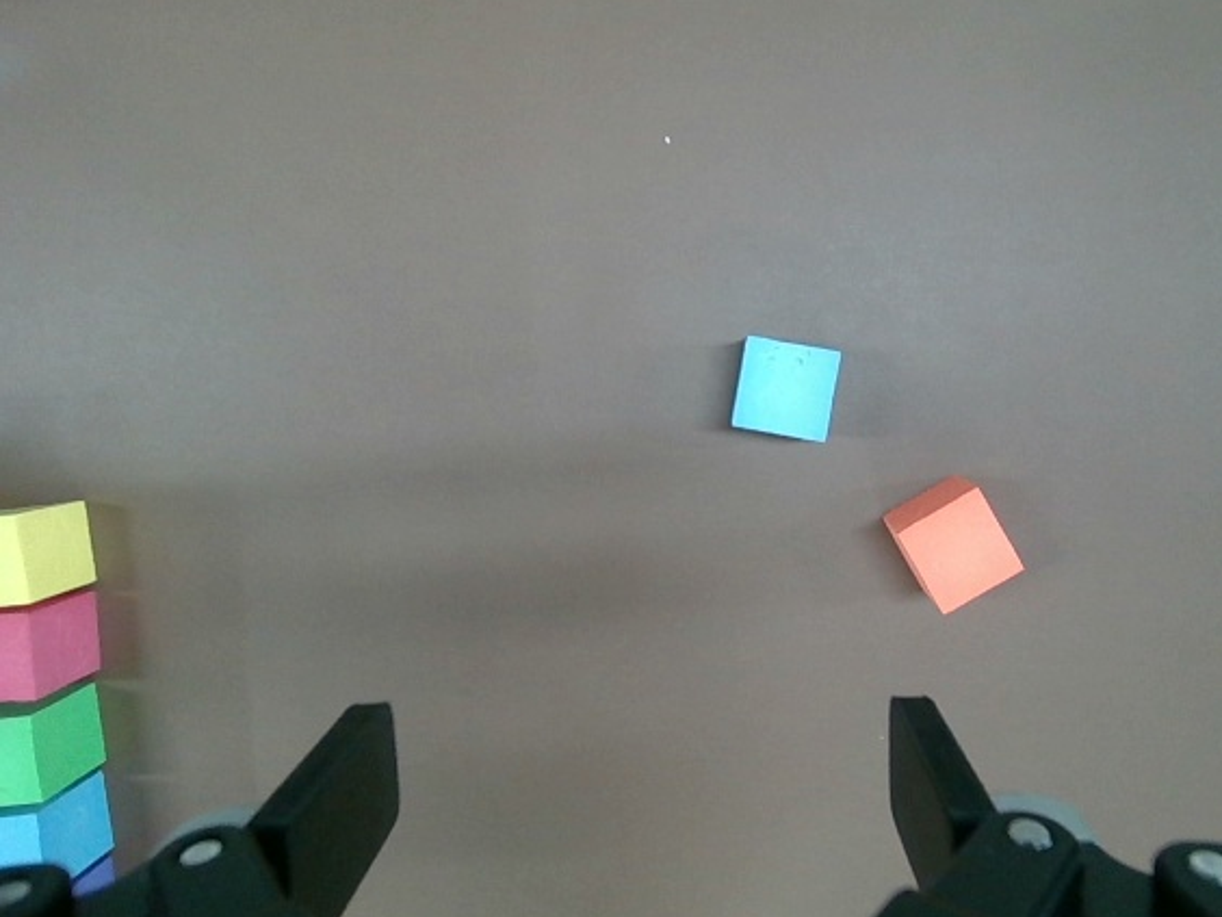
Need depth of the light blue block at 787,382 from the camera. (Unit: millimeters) 536 mm
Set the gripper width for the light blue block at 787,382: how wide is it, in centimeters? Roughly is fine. 6 cm
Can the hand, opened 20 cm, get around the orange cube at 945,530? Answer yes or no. yes
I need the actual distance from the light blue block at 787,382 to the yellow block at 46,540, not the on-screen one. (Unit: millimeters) 514 mm
